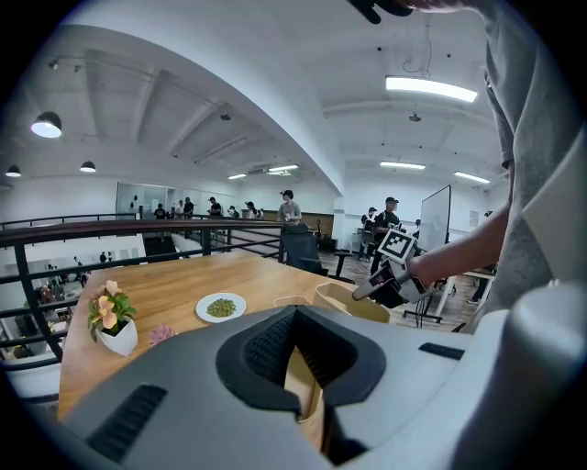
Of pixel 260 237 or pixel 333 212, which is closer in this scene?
pixel 260 237

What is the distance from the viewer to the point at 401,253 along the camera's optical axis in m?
0.245

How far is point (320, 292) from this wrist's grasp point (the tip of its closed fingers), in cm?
25.0

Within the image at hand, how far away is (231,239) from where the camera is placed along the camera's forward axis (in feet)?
9.544

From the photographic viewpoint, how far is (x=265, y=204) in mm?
5926

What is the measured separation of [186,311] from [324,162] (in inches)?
127.35

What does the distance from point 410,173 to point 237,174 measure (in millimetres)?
6909

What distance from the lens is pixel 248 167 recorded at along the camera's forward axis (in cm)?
543.7

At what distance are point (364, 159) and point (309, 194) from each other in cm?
238.5

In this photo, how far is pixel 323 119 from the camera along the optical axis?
8.131 feet

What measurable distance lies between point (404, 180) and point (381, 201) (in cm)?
114.2

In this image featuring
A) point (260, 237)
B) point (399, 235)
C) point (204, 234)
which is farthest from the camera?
point (260, 237)

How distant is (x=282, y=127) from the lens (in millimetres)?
1443

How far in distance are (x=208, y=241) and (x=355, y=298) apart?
1.094 meters

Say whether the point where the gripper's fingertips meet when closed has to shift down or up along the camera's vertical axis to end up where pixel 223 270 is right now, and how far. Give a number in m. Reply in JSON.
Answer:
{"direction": "down", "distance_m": 0.126}

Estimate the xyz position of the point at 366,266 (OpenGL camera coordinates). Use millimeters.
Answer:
(2040, -833, -3581)

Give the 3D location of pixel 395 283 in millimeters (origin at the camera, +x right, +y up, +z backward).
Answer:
(222, -100, -253)

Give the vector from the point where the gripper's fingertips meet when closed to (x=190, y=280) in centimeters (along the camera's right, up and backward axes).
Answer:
(-46.5, -13.9, -40.7)

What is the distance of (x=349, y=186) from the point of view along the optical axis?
4.740m

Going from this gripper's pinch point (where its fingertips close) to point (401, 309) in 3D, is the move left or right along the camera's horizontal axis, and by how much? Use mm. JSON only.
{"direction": "right", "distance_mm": 1542}

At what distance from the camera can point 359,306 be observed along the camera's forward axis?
0.303 m

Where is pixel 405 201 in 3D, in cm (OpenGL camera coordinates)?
(382.3, 121.1, -389.3)

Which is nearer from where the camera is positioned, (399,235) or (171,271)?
(399,235)

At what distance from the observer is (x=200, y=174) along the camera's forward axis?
16.669ft

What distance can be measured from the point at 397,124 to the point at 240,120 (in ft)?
12.529

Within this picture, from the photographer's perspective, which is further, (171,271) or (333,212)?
(333,212)

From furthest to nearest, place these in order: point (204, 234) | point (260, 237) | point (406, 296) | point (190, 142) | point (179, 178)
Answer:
point (179, 178) > point (190, 142) > point (260, 237) > point (204, 234) > point (406, 296)
